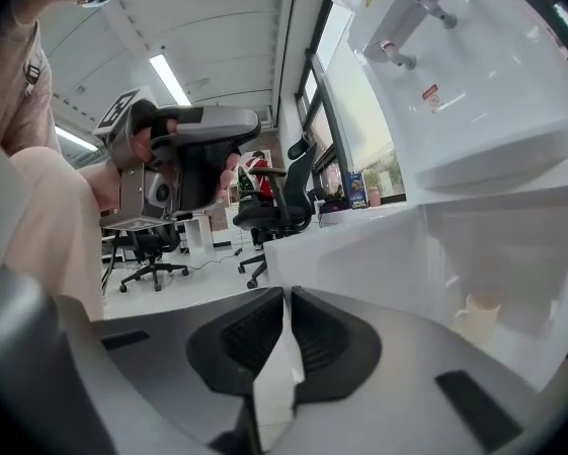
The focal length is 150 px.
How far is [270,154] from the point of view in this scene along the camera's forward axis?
315.4 cm

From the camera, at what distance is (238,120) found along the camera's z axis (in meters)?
0.119

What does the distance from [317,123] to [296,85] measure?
895mm

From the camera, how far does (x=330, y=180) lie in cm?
191.1

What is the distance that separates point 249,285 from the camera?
3.085ft

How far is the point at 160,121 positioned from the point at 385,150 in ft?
3.977

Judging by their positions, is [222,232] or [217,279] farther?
[222,232]

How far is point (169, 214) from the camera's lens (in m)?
0.149

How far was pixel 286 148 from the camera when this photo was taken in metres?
2.632

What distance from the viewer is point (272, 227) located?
3.560 ft

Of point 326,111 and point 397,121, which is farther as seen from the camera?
point 326,111

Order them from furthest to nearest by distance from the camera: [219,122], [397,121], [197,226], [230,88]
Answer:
[197,226]
[230,88]
[397,121]
[219,122]

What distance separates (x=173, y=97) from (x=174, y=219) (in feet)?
9.682

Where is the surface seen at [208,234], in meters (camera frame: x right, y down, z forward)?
(-1.602, 0.168, 3.072)

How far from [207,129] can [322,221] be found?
57.65 inches

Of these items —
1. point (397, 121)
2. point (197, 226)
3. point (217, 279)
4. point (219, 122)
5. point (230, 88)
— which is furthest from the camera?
point (197, 226)

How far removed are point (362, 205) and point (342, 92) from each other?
1.125 meters

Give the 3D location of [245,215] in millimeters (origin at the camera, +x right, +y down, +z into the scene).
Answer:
(-243, -75, 952)

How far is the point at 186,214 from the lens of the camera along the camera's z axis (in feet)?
0.545

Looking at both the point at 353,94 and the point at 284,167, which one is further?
the point at 284,167

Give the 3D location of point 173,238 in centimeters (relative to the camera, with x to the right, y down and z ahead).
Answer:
(-117.2, 13.7, 144.4)

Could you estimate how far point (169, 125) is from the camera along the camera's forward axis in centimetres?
10.6

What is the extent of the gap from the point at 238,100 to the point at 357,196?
2.958 m
